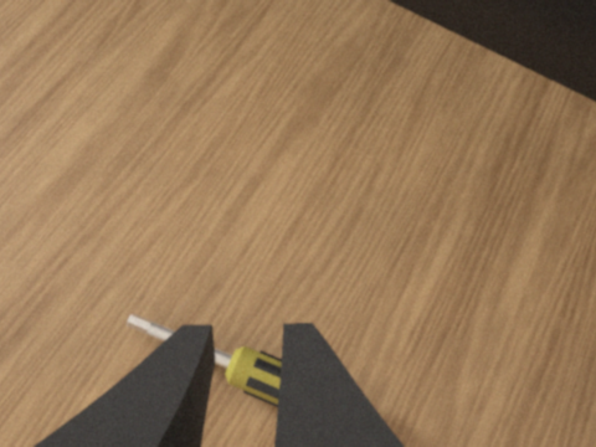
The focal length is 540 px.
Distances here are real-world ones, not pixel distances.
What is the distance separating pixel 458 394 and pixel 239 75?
199 millimetres

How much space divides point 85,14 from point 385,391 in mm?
260

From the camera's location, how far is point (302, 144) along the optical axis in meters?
0.288

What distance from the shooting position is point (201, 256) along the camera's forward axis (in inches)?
10.24

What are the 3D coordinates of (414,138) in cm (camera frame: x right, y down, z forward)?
(6.3, -4.6, 29.5)

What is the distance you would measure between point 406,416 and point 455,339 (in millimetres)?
43

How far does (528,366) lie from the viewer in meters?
0.253

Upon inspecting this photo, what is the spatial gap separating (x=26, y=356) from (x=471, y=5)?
0.330 meters

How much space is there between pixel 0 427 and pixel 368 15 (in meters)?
0.285

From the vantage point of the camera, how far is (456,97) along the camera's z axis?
0.308 meters

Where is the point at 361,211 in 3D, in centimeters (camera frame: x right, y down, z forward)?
(3.2, -0.6, 27.6)

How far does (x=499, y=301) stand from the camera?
0.264 m

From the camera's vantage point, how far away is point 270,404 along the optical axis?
22.9 centimetres

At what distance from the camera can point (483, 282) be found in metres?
0.267

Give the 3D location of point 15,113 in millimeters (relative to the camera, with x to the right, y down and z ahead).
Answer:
(-147, -57, 281)

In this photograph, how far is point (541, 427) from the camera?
9.59 inches

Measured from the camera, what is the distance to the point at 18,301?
245mm

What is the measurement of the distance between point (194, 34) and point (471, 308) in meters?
0.211
